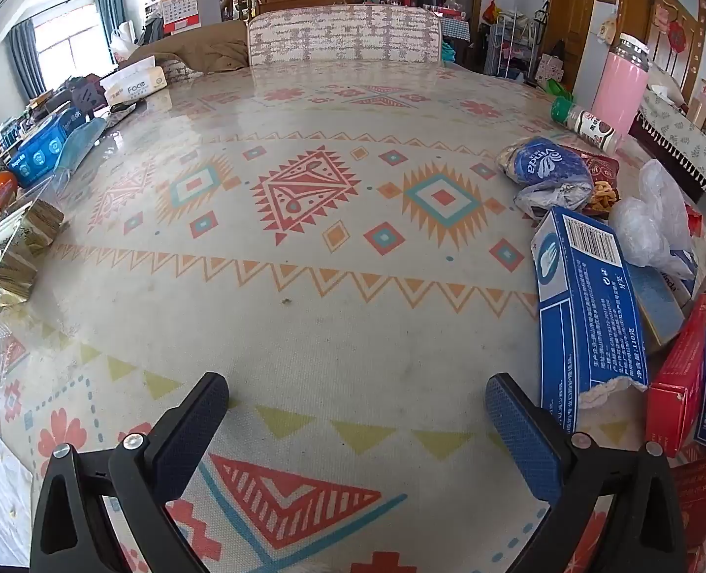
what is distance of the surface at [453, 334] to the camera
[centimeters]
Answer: The depth is 13 cm.
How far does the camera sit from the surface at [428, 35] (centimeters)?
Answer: It's 46 cm away.
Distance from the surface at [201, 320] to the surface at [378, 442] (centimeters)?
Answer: Approximately 10 cm.
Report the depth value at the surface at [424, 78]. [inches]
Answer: I'd estimate 15 in.
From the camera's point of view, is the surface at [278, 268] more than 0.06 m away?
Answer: Yes.
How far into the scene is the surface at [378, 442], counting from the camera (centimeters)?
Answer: Roughly 10 cm.
